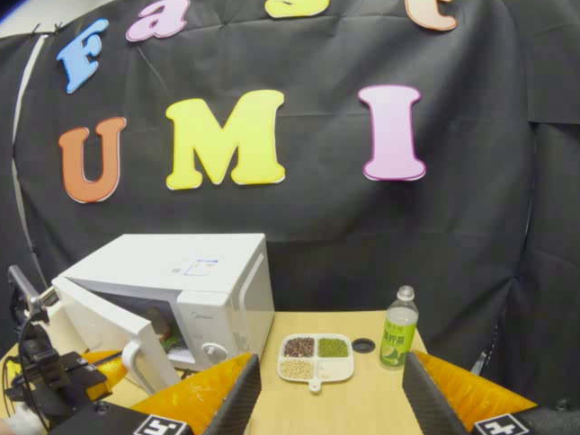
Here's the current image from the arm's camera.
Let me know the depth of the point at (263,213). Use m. I'd estimate 0.808m.
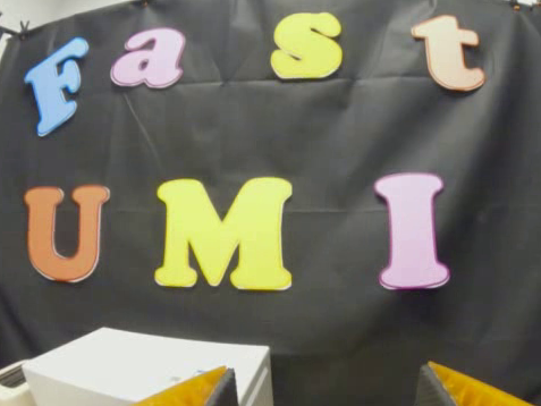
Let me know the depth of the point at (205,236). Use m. I'd estimate 0.907m.
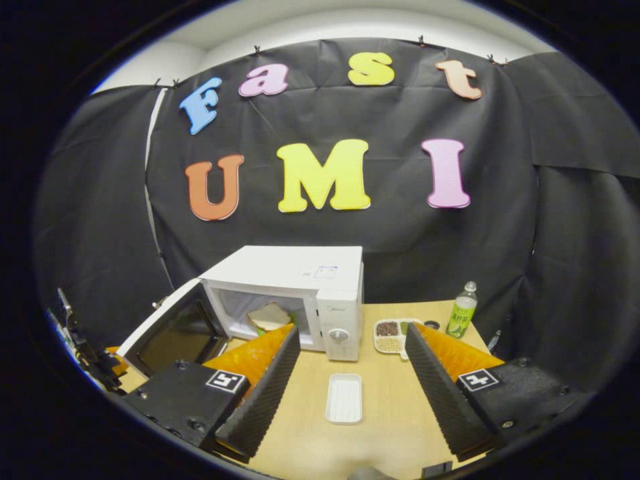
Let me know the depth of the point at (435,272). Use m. I'd estimate 0.763m.
